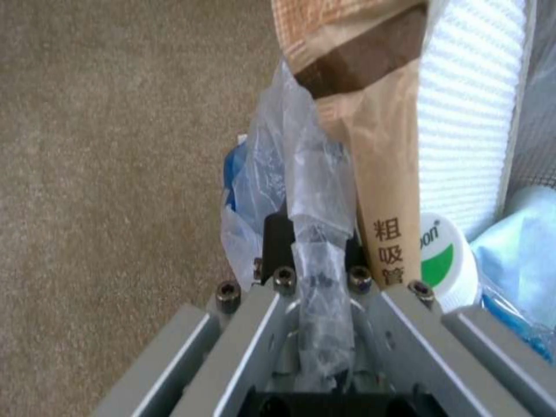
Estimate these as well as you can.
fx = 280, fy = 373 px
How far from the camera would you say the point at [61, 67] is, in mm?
392 mm

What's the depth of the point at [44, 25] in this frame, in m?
0.403 m

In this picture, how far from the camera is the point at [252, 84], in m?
0.468 m

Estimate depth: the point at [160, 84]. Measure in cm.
42.4 cm

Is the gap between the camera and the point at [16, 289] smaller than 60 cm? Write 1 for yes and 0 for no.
1

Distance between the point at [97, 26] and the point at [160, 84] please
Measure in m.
0.117 m

